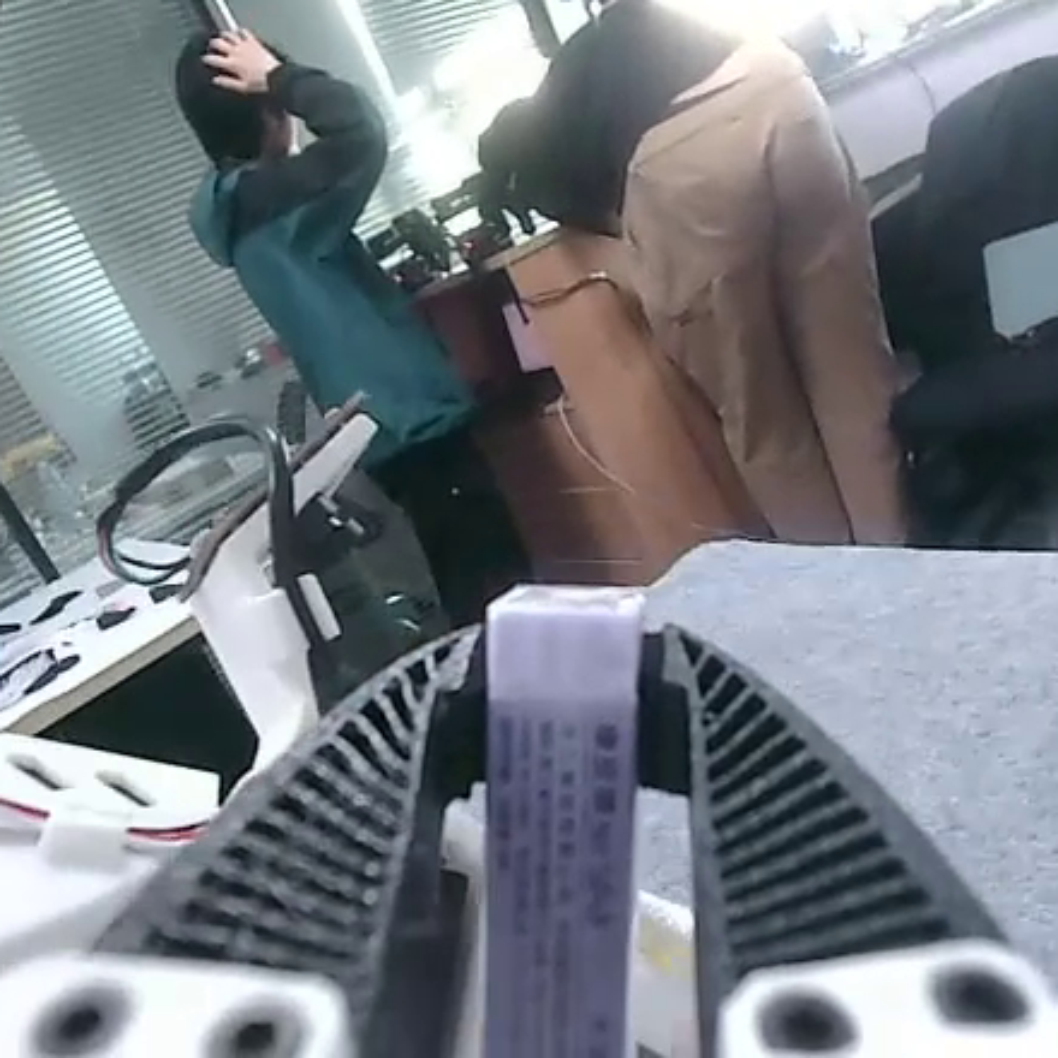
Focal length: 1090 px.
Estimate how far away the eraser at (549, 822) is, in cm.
12.4
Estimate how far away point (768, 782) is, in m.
0.10
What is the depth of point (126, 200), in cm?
253.0
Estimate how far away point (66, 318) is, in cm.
244.2
